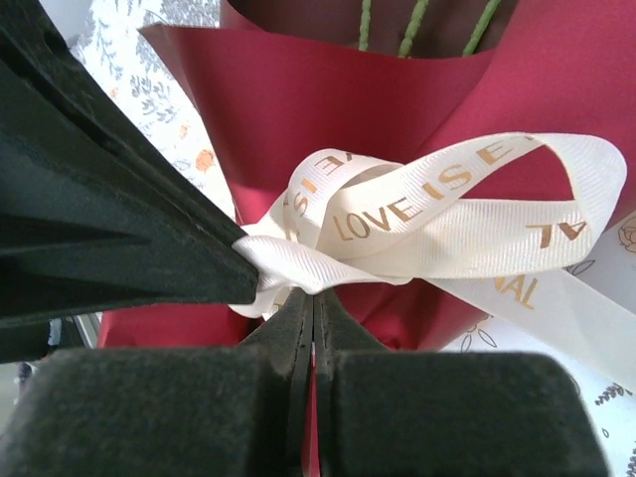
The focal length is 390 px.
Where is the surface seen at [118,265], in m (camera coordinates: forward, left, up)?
(0.110, 0.057, -0.008)

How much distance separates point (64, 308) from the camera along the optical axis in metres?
0.108

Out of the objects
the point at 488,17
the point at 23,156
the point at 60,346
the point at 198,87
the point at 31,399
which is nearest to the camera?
the point at 31,399

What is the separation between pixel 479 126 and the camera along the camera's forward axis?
145 millimetres

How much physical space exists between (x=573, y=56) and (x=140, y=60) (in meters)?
0.400

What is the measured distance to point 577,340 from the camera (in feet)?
0.463

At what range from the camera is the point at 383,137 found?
184mm

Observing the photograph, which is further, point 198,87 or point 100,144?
point 198,87

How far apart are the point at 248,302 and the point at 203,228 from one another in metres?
0.028

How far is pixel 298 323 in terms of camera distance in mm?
98

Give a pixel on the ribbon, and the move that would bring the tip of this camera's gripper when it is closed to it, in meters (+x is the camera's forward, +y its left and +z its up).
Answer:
[428,215], offset (-0.036, -0.033, 0.025)

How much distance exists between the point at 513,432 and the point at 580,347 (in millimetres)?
140

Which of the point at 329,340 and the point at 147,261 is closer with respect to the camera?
the point at 329,340

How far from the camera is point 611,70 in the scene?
0.395ft

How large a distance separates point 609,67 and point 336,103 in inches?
3.82

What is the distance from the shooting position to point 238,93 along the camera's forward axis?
0.161 metres

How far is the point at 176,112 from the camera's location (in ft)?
1.154

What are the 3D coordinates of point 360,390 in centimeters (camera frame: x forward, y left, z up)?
(3.3, -0.3, -1.3)

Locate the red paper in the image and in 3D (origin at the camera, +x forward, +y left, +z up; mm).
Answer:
[298, 99], at (163, 9, 57)
